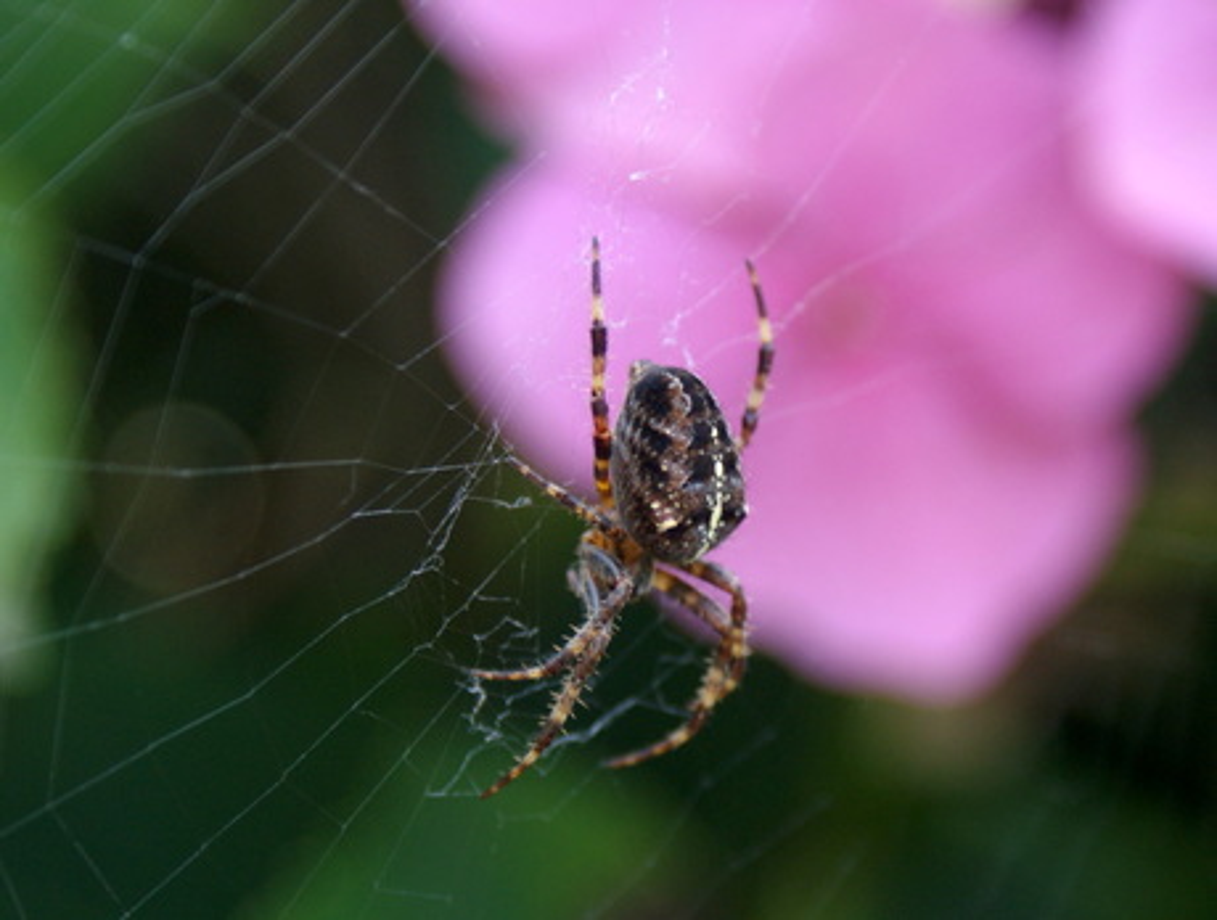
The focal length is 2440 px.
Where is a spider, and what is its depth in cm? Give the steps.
Position in the image: (652, 524)
Endpoints: (609, 762), (747, 265)
Apparent size = sqrt((747 - 609)^2 + (762 - 265)^2) = 516 px
Actual size ≈ 2.4 cm
Depth = focal length * actual size / apparent size = 2440 * 2.4 / 516 = 11.3 cm
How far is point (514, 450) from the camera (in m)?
0.119
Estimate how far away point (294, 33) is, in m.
0.114
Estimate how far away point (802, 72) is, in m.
0.115
